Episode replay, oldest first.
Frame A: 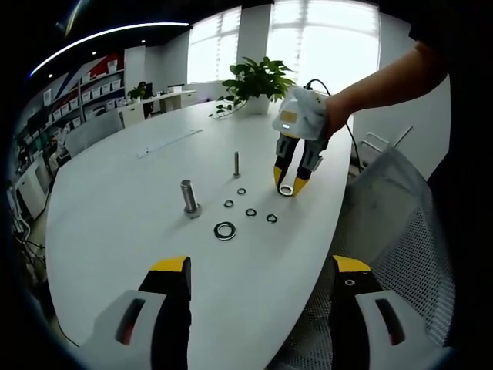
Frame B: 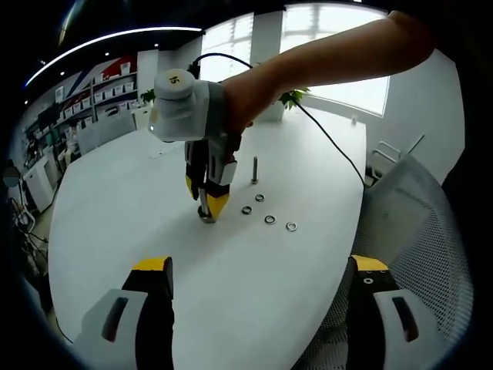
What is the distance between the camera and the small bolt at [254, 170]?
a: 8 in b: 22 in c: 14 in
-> c
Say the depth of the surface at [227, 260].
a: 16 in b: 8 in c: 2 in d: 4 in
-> b
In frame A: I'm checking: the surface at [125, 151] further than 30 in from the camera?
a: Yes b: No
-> b
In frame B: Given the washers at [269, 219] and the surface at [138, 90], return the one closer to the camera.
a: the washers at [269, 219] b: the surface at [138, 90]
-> a
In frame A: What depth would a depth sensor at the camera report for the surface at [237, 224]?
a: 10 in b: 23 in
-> a
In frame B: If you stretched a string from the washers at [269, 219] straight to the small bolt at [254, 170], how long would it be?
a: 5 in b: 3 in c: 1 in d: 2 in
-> a
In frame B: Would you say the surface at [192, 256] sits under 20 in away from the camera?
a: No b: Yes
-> b
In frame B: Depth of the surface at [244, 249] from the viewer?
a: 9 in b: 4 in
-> a
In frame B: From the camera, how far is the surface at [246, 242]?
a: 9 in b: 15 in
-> a
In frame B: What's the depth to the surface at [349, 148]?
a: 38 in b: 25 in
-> b
